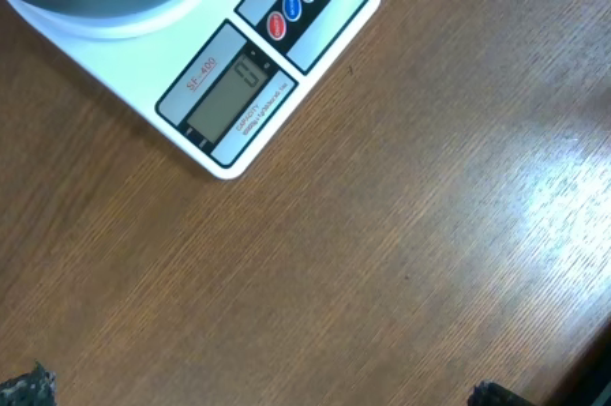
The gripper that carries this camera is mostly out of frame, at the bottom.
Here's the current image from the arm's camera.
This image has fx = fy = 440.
Seen from the wrist camera, the scale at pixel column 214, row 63 sits off the gripper axis vertically, at 2.2 inches up.
The gripper's remaining advance to be level with the scale is 8.1 inches.
Measured against the claw, the scale lies left.
